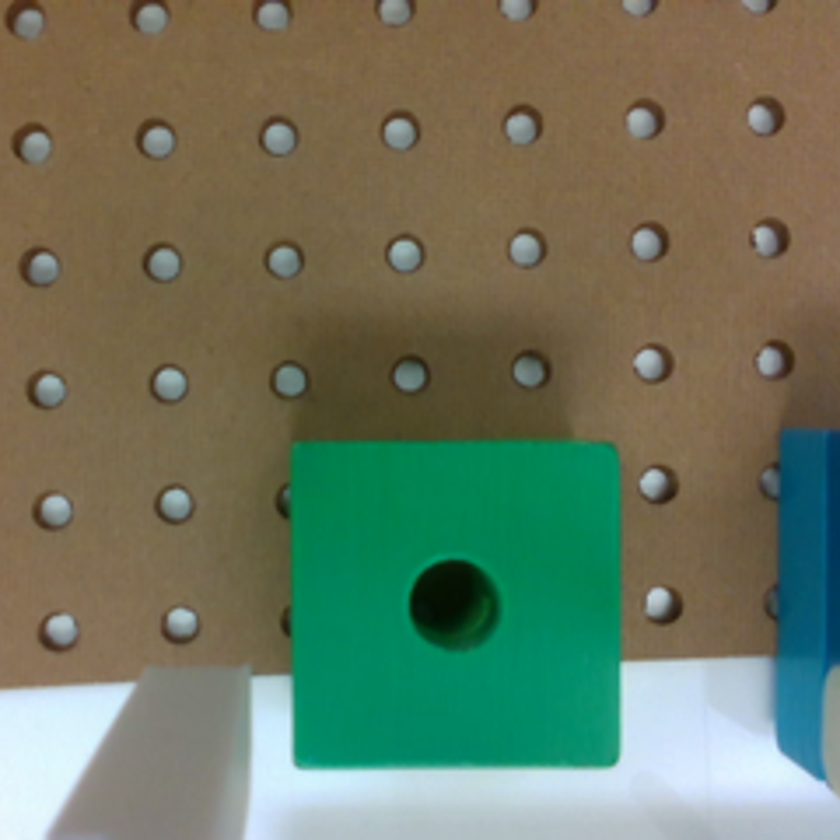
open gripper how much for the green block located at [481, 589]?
2.2 inches
